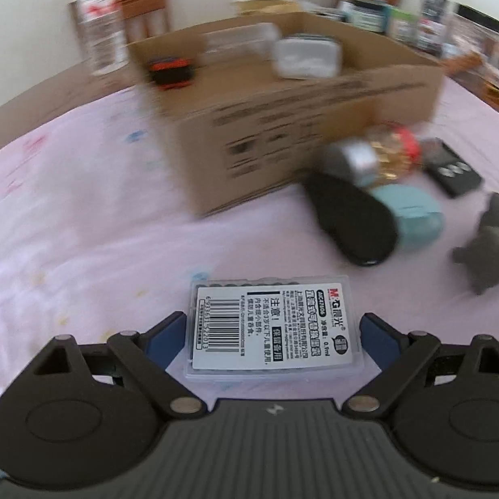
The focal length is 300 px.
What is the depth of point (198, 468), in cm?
4.0
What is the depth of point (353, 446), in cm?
4.6
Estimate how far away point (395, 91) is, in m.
0.20
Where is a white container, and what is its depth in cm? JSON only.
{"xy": [301, 56], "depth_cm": 26.2}
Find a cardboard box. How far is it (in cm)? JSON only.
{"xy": [238, 132], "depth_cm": 15.7}
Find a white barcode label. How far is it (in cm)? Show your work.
Location: (256, 326)
Edges: (193, 329), (348, 324)
Span in pixels = √((348 - 193)² + (329 - 324)²) = 155 px
Physical span ≈ 7.5 cm
Depth = focal length · physical span / span in pixels = 300 · 7.5 / 155 = 14.5 cm
